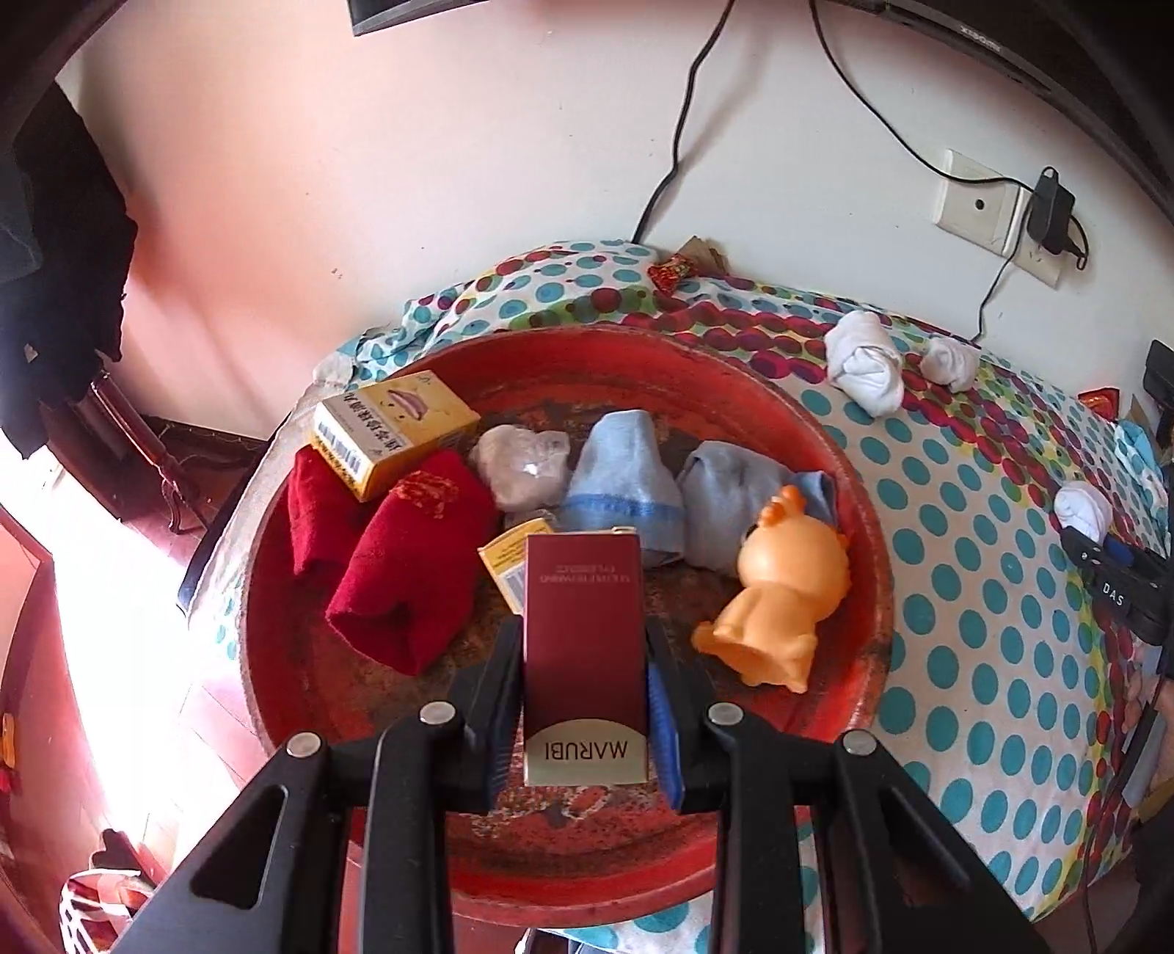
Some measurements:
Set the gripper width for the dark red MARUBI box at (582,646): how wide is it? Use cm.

3 centimetres.

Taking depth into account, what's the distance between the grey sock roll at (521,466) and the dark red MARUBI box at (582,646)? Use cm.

13 centimetres.

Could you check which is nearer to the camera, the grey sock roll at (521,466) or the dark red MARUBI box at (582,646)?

The dark red MARUBI box.

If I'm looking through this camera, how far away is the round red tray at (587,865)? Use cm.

14 centimetres.

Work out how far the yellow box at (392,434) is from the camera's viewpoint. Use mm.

206 millimetres.

